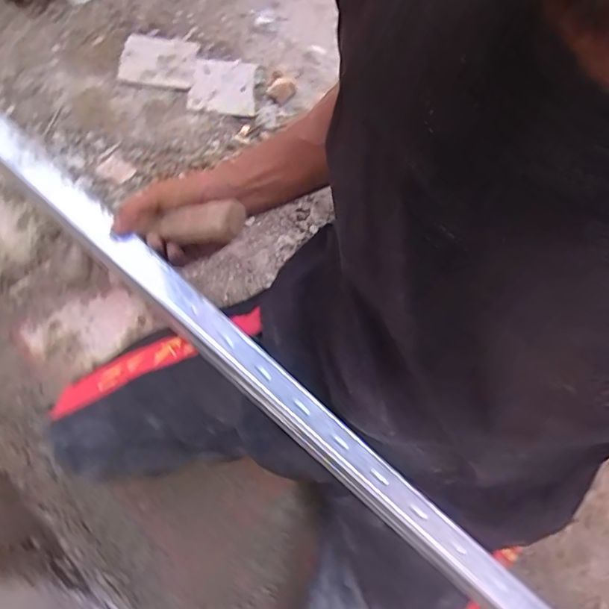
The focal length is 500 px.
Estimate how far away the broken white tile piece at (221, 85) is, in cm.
118.8
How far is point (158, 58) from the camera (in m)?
1.196
